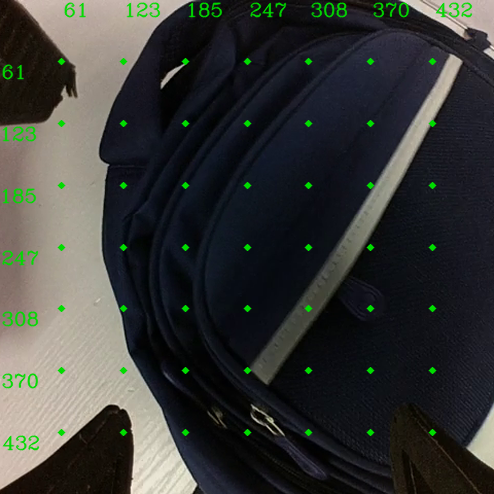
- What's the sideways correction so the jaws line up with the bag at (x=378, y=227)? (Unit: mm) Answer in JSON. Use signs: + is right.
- {"right_mm": 45}
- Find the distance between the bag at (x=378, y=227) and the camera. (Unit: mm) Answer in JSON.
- {"answer_mm": 146}
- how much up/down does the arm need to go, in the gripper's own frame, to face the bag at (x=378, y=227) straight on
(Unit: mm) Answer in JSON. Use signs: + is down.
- {"down_mm": -30}
